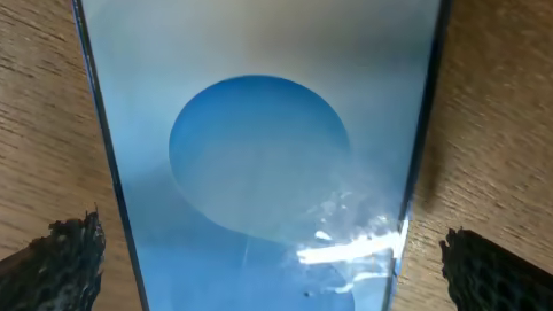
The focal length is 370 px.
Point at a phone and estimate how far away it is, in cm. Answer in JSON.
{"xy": [263, 126], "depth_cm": 8.8}
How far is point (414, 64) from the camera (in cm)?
8.1
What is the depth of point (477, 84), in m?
0.092
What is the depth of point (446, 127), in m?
0.097
